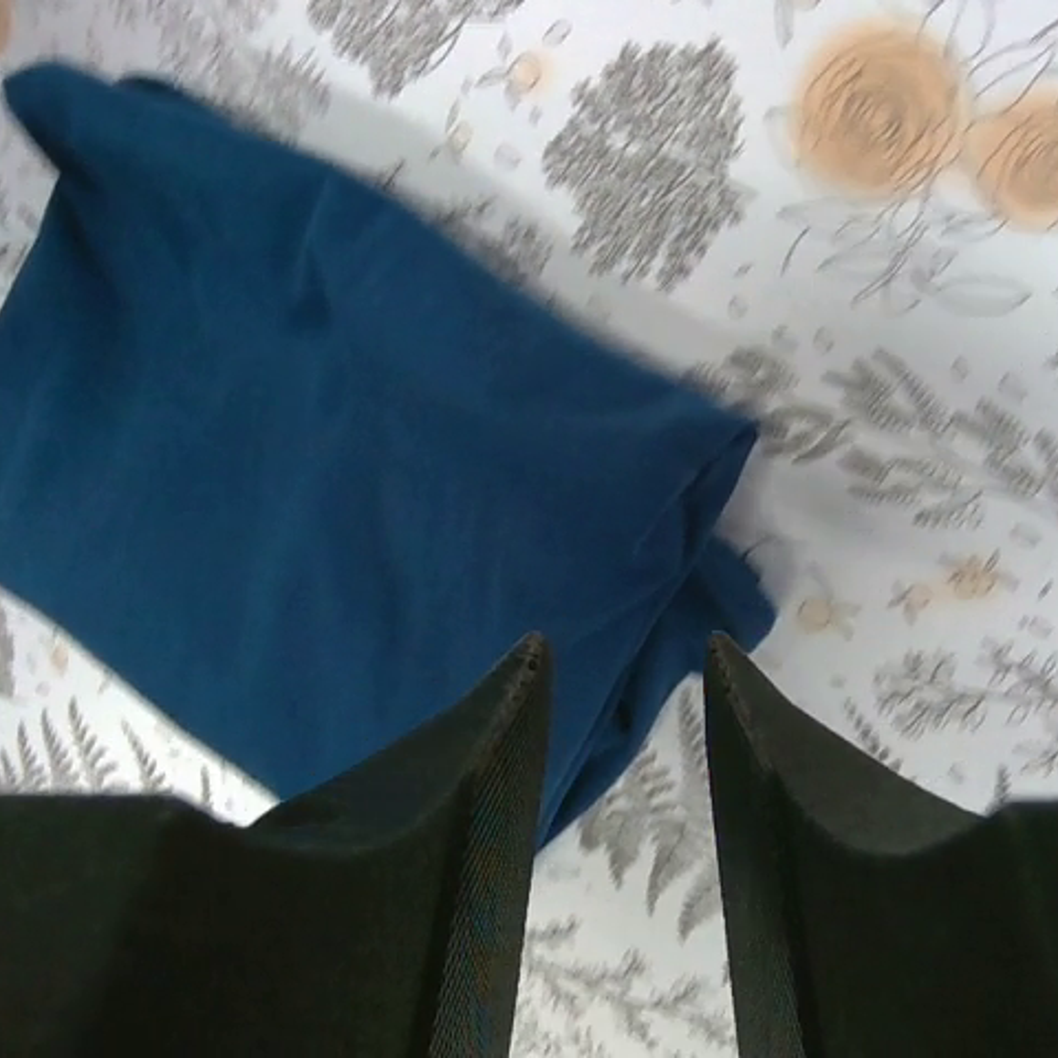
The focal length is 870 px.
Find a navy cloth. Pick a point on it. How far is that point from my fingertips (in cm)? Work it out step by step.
Where the fingertips would meet: at (625, 650), depth ≈ 14.9 cm
Navy cloth: at (292, 461), depth ≈ 25.7 cm
Ahead = object depth - fingertip depth = 25.7 - 14.9 = 10.8 cm
Right of the fingertips ≈ -10.0 cm
Down from the fingertips ≈ -4.2 cm
Distance = √(ahead² + right² + down²) = √(10.8² + (-10.0)² + (-4.2)²) = 15.3 cm
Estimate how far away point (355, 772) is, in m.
0.086
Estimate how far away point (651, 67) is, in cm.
22.7
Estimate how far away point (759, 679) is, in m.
0.120
